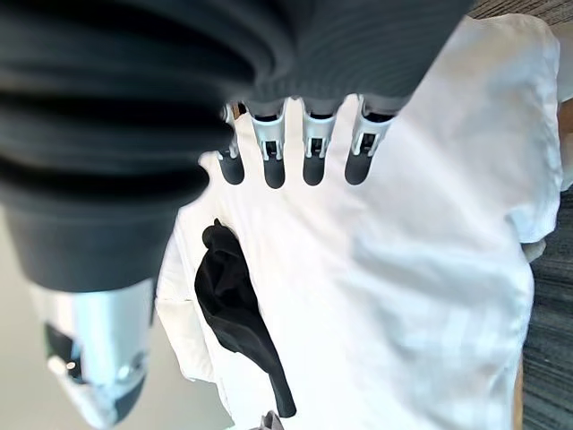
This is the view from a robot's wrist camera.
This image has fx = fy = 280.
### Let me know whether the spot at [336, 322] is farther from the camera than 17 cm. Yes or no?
yes

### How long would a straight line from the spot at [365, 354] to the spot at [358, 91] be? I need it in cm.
27.7 cm

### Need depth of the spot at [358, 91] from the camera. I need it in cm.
8.3 cm

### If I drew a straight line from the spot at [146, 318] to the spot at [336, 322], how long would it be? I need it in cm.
25.9 cm

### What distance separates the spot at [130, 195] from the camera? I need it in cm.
5.9 cm

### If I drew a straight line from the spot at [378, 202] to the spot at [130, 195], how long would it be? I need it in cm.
23.3 cm

